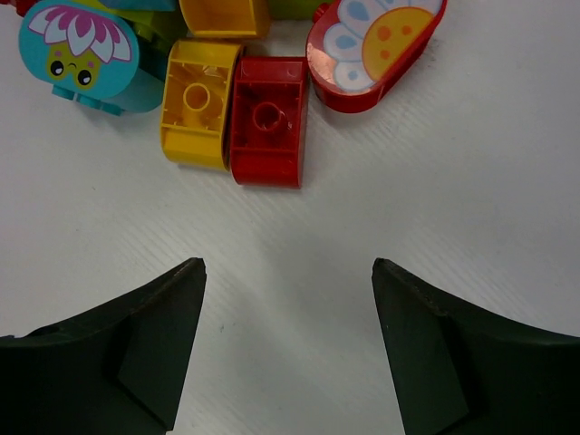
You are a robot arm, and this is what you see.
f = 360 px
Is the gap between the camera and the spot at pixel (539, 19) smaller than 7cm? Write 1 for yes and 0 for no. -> 0
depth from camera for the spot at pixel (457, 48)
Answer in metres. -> 0.163m
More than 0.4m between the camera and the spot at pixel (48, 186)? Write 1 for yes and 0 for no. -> 0
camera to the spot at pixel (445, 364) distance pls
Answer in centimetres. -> 7.8cm
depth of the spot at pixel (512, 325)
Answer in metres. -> 0.078m
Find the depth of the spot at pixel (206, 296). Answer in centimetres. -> 19.1cm
